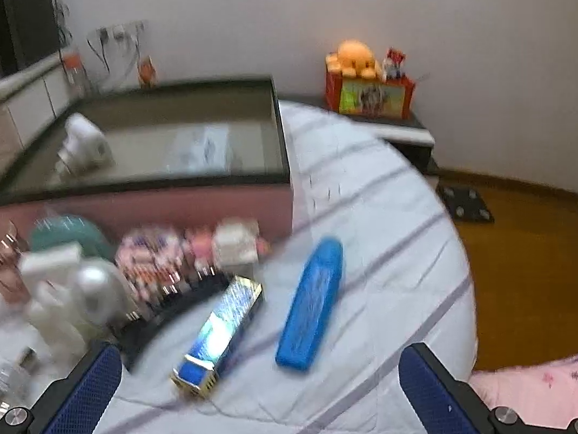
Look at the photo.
### Sorting the image centre and the clutter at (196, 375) by x ascending, which comes first, the object or the centre?
The object

### To move the clutter toward the middle of the image, do I slide it right or left?
Right

